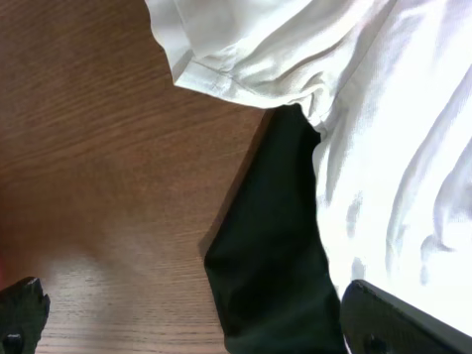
- the white T-shirt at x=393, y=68 vertical offset from gripper line, tool frame: 58 mm up
- fingertip plane to the white T-shirt: 62 mm
- the white T-shirt offset left or right of the gripper: 79 mm to the right
